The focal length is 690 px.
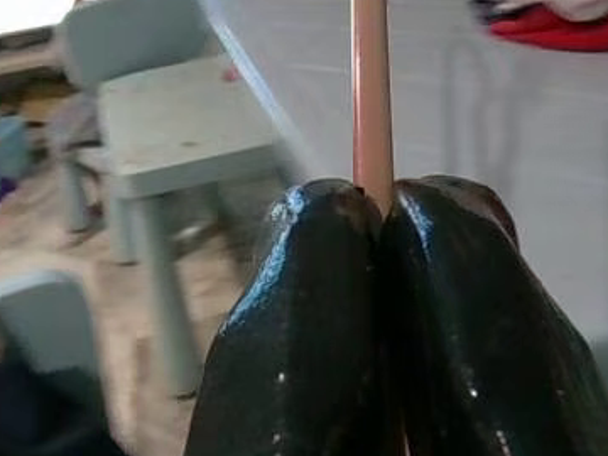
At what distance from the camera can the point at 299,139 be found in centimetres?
45.6

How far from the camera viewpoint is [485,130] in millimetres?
429

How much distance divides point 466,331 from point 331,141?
386 millimetres

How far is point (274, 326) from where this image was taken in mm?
64

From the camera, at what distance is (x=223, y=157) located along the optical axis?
3.700 ft

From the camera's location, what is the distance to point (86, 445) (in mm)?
466

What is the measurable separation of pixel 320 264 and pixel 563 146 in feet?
1.203

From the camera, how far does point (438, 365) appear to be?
0.062m

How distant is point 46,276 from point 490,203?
0.513 metres

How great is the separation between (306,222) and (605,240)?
0.899ft

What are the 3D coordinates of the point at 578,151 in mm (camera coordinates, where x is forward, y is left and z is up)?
(390, -161, 45)

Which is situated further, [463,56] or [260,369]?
[463,56]

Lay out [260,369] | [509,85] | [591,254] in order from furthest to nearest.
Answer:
[509,85]
[591,254]
[260,369]

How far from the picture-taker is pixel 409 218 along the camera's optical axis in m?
0.078

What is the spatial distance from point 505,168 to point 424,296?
334mm

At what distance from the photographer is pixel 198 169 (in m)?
1.124

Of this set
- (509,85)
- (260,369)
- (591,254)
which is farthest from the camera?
(509,85)

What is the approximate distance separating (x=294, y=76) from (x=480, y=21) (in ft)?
0.643

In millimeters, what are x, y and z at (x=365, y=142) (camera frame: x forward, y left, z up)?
(102, -9, 13)

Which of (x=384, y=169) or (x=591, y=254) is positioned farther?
(x=591, y=254)

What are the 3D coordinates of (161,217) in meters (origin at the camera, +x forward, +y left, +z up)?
(1.168, 0.242, 0.021)

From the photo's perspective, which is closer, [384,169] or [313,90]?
[384,169]

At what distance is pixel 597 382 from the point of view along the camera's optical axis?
2.49 inches
